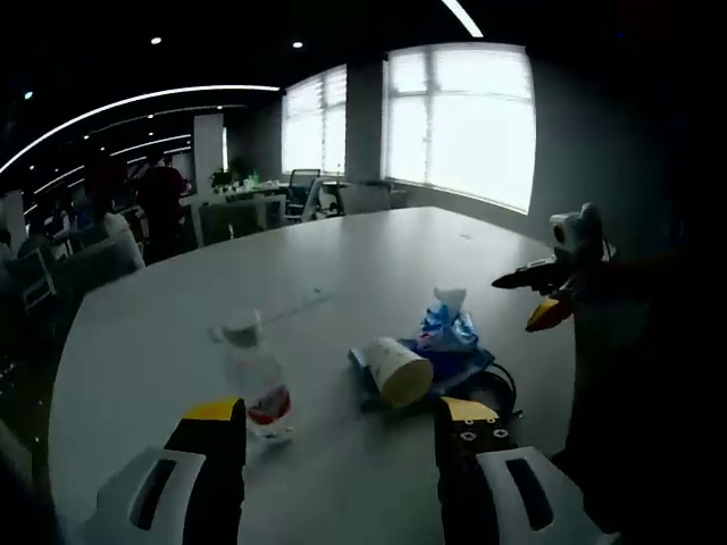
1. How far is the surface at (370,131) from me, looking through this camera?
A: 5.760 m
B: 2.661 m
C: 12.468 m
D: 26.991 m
B
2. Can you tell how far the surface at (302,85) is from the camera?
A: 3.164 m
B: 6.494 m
A
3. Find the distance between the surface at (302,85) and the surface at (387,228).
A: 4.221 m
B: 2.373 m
A
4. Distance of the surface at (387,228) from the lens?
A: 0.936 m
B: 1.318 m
A
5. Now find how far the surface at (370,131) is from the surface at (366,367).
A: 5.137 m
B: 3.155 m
B
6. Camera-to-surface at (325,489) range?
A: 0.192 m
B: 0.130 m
A
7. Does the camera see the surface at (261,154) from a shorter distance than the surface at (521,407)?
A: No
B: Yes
A
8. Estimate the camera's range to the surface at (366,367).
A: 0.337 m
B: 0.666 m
A
